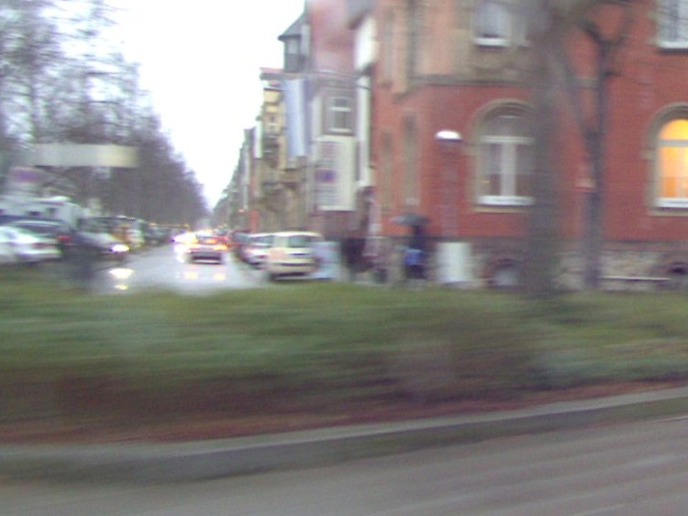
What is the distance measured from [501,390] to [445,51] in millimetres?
18744

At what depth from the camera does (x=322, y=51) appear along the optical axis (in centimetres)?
5127

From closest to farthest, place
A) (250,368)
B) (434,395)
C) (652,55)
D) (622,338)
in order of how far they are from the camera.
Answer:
(250,368) → (434,395) → (622,338) → (652,55)

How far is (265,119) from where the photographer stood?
263ft

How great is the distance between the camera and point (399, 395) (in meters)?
6.50

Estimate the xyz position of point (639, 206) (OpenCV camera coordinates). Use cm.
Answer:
(751, -125, 2362)

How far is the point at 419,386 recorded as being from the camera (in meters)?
6.58

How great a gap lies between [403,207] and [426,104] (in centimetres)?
378

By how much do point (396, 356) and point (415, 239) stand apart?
56.8 feet

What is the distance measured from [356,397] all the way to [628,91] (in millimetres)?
19167

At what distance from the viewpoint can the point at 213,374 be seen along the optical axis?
637 cm

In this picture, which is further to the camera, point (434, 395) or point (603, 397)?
point (603, 397)

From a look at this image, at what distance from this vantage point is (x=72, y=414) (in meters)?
5.91

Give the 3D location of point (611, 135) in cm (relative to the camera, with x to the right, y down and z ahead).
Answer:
(682, -303, 2380)

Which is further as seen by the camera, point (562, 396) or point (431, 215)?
point (431, 215)

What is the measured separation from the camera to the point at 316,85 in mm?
52289

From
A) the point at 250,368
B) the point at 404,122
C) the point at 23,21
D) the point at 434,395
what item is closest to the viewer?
the point at 250,368

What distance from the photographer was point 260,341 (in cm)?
611

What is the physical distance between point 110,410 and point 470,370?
235 centimetres

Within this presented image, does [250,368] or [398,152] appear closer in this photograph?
[250,368]

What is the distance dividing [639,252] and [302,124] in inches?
1277

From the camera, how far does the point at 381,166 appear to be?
32.5 m

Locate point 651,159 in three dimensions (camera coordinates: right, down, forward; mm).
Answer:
(7807, -2426, 23517)
